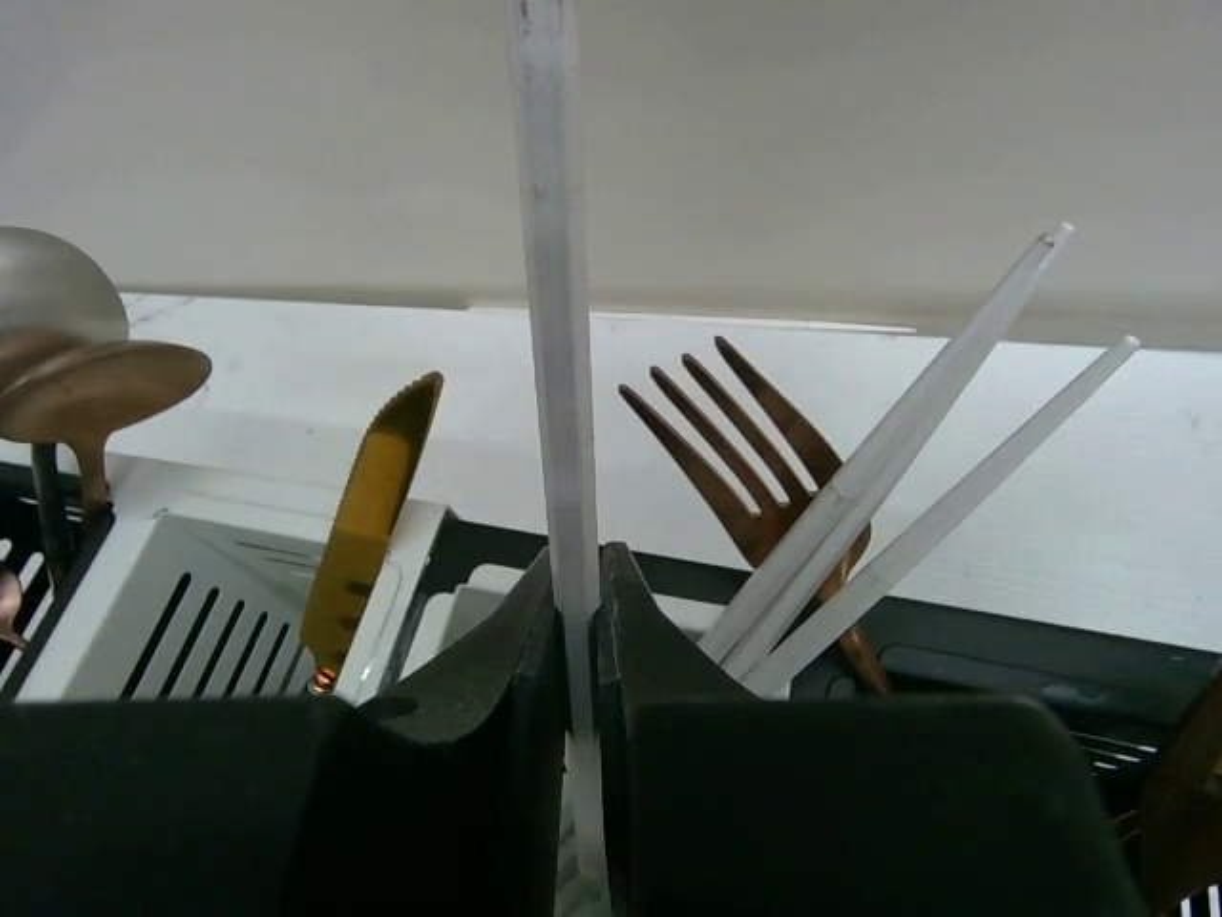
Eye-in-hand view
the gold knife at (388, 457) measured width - 1.4 centimetres
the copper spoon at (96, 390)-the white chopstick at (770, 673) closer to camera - the white chopstick
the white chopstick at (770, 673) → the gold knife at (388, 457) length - 9.4 centimetres
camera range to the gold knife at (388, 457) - 16.8 centimetres
